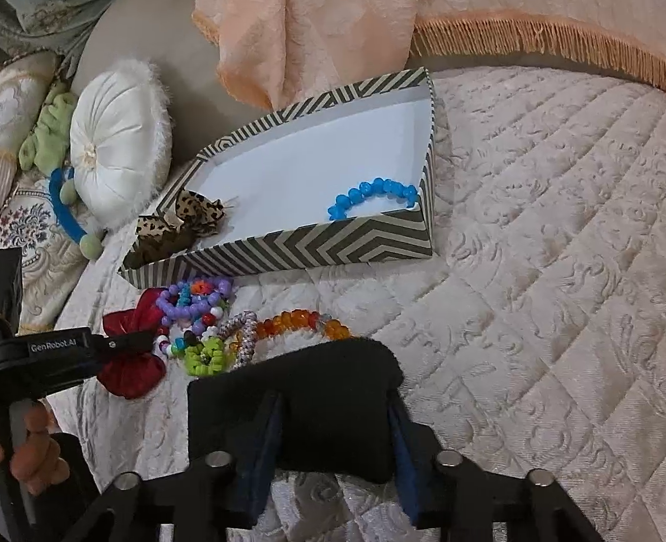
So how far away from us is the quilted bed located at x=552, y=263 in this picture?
0.128 metres
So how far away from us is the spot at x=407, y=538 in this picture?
0.081 metres
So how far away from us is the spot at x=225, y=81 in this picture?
0.407 metres
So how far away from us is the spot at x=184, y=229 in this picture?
0.295 metres
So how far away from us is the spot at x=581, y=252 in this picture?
0.124 metres
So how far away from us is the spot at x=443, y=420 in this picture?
0.108 metres
